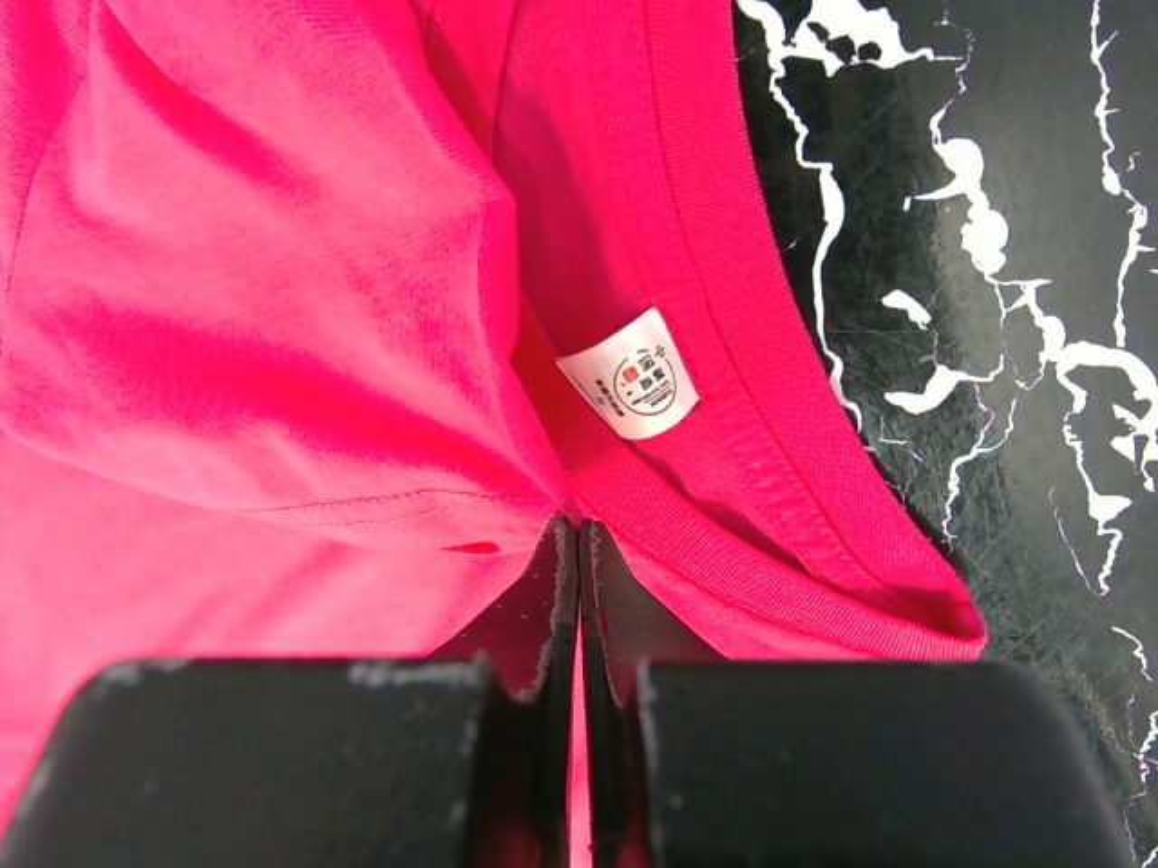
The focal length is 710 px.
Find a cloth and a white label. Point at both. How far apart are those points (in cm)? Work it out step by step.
Cloth: at (312, 235), depth ≈ 15.9 cm
White label: at (634, 378), depth ≈ 16.5 cm
Difference across the image ≈ 7.9 cm
Depth difference = 16.5 - 15.9 = 0.6 cm
Total distance = √(difference across the image² + depth difference²) = √(7.9² + 0.6²) = 7.9 cm
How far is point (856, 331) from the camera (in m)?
0.16
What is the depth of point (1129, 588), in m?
0.17
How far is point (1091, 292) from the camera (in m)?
0.14
